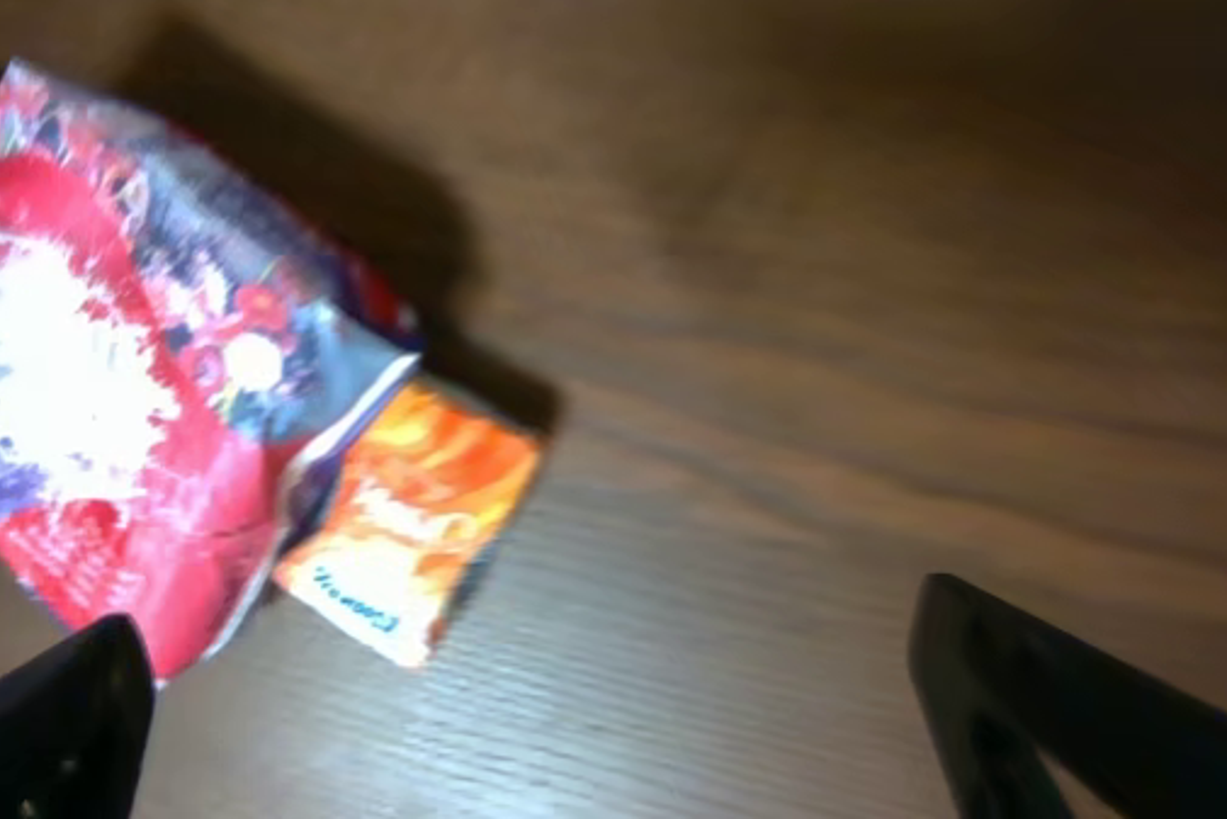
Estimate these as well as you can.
estimated width of the packet located at (436, 465) ... 45 mm.
the packet located at (436, 465) end-to-end length ... 71 mm.
the packet located at (436, 465) z-depth ... 212 mm.
